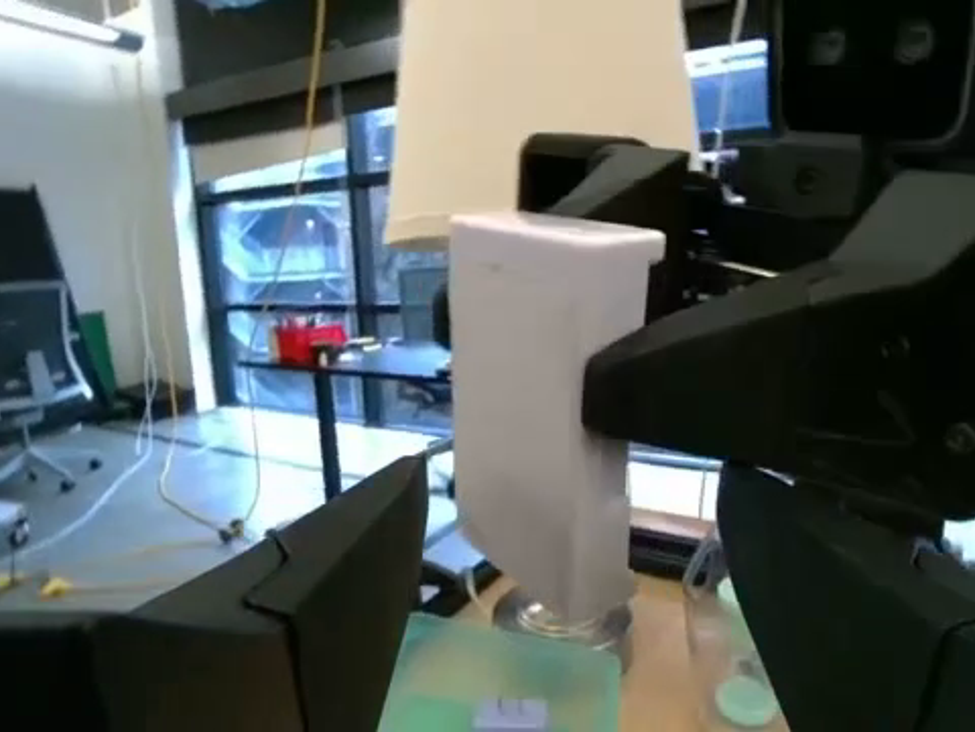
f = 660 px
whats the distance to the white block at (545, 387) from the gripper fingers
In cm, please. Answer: 2.0 cm
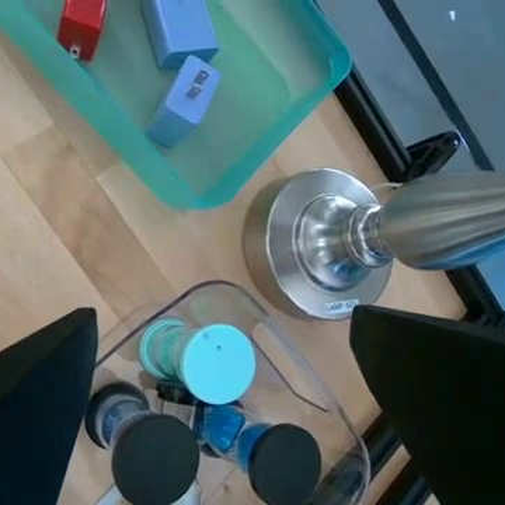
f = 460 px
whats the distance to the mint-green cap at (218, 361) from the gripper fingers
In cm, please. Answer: 15.0 cm
